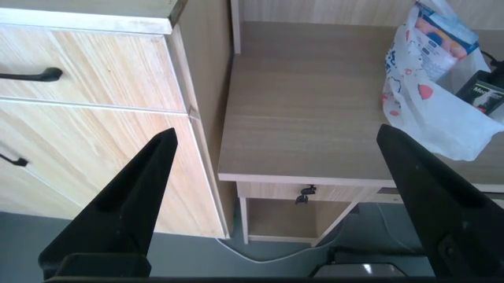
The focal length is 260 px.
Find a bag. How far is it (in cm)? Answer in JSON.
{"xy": [442, 121], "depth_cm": 42.4}
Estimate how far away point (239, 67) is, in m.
0.59
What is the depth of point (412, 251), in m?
1.02
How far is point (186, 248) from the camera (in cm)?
103.5
